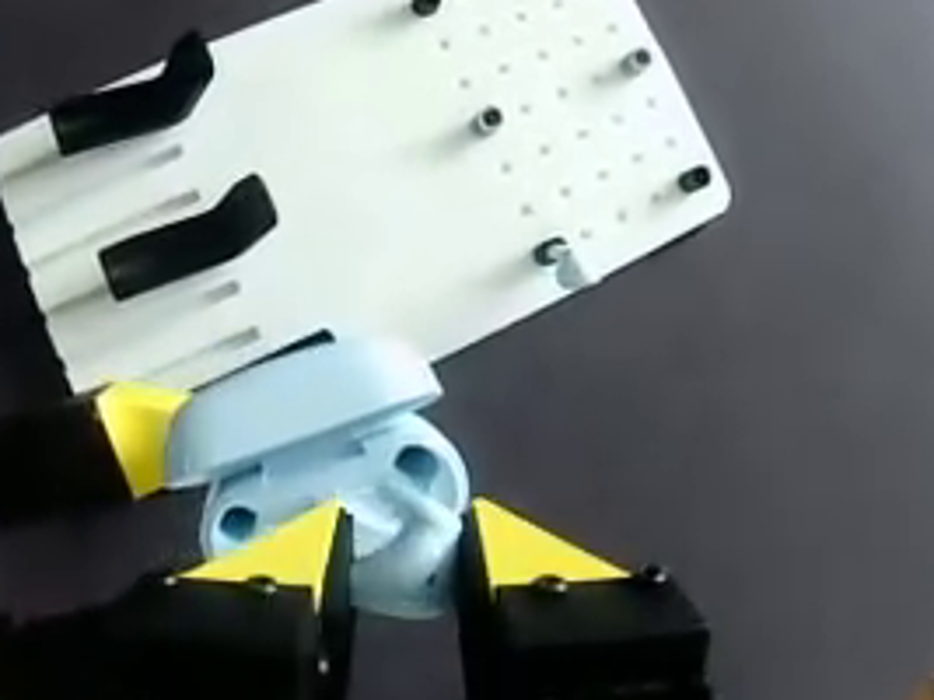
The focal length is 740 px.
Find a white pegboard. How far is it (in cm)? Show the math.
Position in the image: (414, 218)
Edges: (291, 16), (426, 354)
Apparent span = sqrt((426 - 291)^2 + (354 - 16)^2) = 364 px
Physical span ≈ 15.3 cm
Distance from the camera = focal length * physical span / apparent span = 740 * 15.3 / 364 = 31.1 cm
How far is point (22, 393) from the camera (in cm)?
26.7
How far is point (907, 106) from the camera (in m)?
0.375
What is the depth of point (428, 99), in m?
0.309
